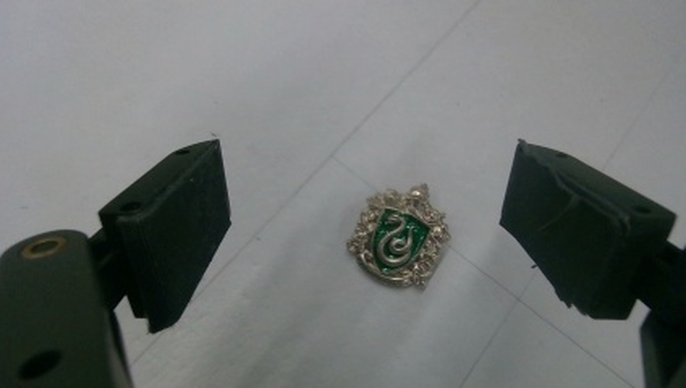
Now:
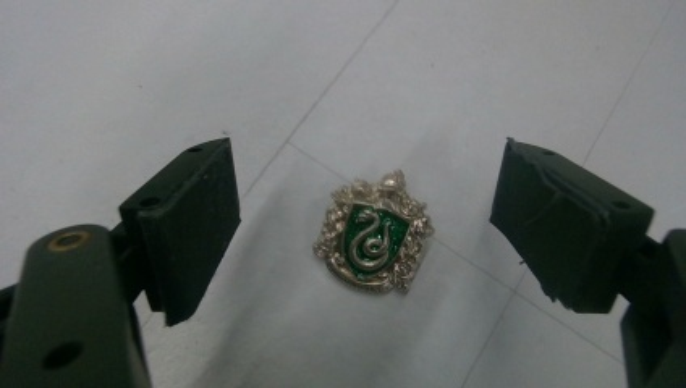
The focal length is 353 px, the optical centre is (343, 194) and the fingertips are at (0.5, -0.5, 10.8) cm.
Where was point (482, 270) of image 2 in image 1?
[491, 278]
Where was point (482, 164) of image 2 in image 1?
[496, 188]
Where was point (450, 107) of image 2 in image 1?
[471, 138]
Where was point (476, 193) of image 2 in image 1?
[489, 211]
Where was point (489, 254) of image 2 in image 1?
[497, 264]
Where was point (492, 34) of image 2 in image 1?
[510, 82]
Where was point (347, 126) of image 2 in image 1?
[382, 147]
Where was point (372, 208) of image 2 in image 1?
[400, 213]
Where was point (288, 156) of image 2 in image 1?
[332, 167]
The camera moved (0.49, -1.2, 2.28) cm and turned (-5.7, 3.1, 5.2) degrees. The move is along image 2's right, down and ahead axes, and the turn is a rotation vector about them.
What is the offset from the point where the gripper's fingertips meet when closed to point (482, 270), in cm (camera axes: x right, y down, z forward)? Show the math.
Match in image 1: (491, 278)
Lens distortion: small
Corrected for the turn = (491, 278) rotated by (5.7, -3.1, -5.2) degrees = (472, 228)
Disparity in y = 228 - 270 = -42 px
Pixels from centre = 228 - 194 = 34 px
Depth = (focal length * move down - pixels from centre * move ahead) / disparity = (353 * (-1.2) - 34 * 2.28) / (-42) = (-423.6 - 77.52) / (-42) = -501.12 / (-42) = 11.9 cm
Right of the camera = (x - centre x) * depth / focal length = (482 - 343) * 11.9 / 353 = 4.7 cm
Down from the camera = (y - centre y) * depth / focal length = (270 - 194) * 11.9 / 353 = 2.6 cm
From the fingertips = (right, down, depth) - fingertips = (4.7, 2.6, 11.9) - (0.5, -0.5, 10.8) = (4.2, 3.1, 1.1) cm
Between the fingers? no
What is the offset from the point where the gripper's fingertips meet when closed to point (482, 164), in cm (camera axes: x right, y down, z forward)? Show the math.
Match in image 1: (496, 188)
Lens distortion: small
Corrected for the turn = (496, 188) rotated by (5.7, -3.1, -5.2) degrees = (472, 140)
Disparity in y = 140 - 164 = -24 px
Pixels from centre = 140 - 194 = -54 px
Depth = (focal length * move down - pixels from centre * move ahead) / disparity = (353 * (-1.2) - (-54) * 2.28) / (-24) = (-423.6 - (-123.12)) / (-24) = -300.48 / (-24) = 12.5 cm
Right of the camera = (x - centre x) * depth / focal length = (482 - 343) * 12.5 / 353 = 4.9 cm
Down from the camera = (y - centre y) * depth / focal length = (164 - 194) * 12.5 / 353 = -1.1 cm
From the fingertips = (right, down, depth) - fingertips = (4.9, -1.1, 12.5) - (0.5, -0.5, 10.8) = (4.4, -0.6, 1.7) cm
Between the fingers? no
